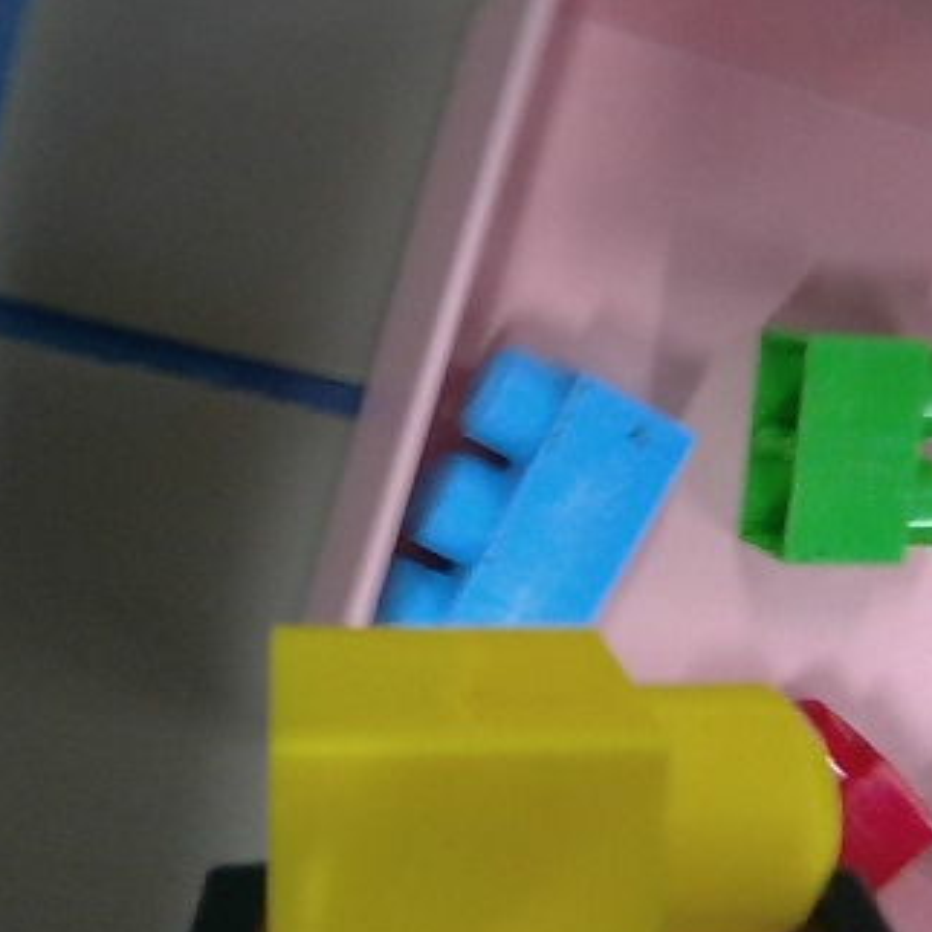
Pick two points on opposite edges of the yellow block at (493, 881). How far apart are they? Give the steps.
Actual size: about 3.7 cm
Opposite edges: (270, 879), (661, 883)
Apparent size = sqrt((661 - 270)^2 + (883 - 879)^2) = 391 px
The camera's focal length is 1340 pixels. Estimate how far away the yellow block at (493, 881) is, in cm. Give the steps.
Distance = focal length * actual size / apparent size = 1340 * 3.7 / 391 = 12.7 cm
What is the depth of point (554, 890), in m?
0.126
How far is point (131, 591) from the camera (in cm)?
37.2
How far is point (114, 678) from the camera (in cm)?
37.6
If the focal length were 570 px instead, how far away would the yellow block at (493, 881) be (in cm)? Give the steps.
Distance = focal length * actual size / apparent size = 570 * 3.7 / 391 = 5.4 cm
